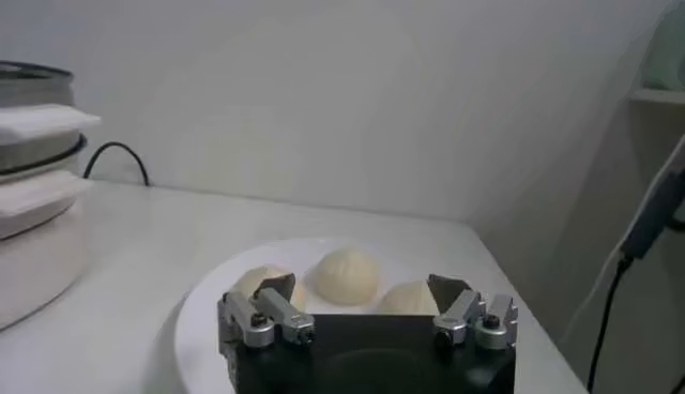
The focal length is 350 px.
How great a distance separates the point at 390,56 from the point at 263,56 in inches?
7.71

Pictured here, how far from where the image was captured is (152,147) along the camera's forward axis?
60.6 centimetres

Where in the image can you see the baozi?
(340, 273)

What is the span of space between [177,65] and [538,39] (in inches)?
22.05

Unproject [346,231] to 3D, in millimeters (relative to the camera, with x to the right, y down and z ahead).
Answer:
(-1, 54, 570)

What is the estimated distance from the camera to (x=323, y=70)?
54.6 centimetres

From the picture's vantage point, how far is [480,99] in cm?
55.1

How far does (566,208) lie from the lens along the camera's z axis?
0.608 meters

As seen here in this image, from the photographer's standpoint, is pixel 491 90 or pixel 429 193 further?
pixel 429 193

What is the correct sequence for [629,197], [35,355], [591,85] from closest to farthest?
[35,355] < [591,85] < [629,197]

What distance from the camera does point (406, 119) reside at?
0.567m

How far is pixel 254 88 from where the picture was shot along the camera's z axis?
1.844 ft

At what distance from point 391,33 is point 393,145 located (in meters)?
0.169

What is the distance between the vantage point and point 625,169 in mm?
581

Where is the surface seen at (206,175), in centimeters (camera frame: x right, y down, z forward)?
(-24.8, -4.1, 61.8)

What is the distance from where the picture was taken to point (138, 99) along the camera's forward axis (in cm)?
57.9

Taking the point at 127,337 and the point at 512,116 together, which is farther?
the point at 512,116

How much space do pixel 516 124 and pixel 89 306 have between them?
619 millimetres
